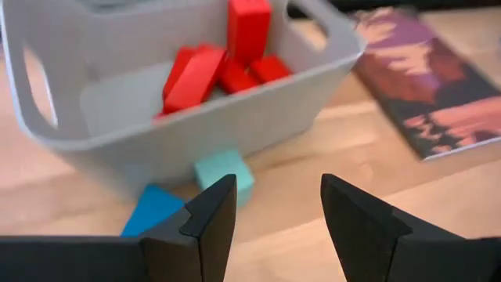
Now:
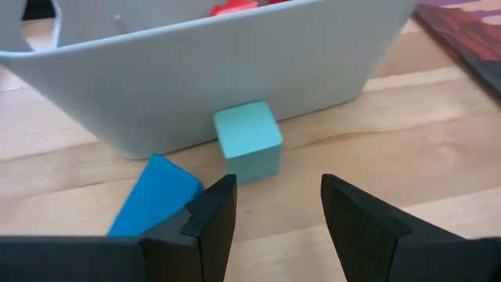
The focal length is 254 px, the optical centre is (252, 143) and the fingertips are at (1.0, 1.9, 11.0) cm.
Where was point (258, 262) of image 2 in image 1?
[237, 266]
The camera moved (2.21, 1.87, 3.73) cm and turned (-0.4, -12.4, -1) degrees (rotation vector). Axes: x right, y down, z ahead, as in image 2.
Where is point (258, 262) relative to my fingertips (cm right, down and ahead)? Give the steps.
In image 1: (237, 266)
Lens distortion: small
Without the rotation = (237, 266) rotated by (0.4, 12.4, 1) degrees = (290, 265)
Parallax in x = 290 - 258 = 32 px
Pixels from centre = 290 - 252 = 38 px
Depth = (focal length * move right - pixels from centre * move ahead) / parallax = (254 * 2.21 - 38 * 3.73) / 32 = (561.34 - 141.74) / 32 = 419.6 / 32 = 13.1 cm
Right of the camera = (x - centre x) * depth / focal length = (258 - 252) * 13.1 / 254 = 0.3 cm
Down from the camera = (y - centre y) * depth / focal length = (262 - 143) * 13.1 / 254 = 6.1 cm
Offset = (right, down, depth) - fingertips = (0.3, 6.1, 13.1) - (1.0, 1.9, 11.0) = (-0.7, 4.2, 2.1) cm
Between the fingers? no
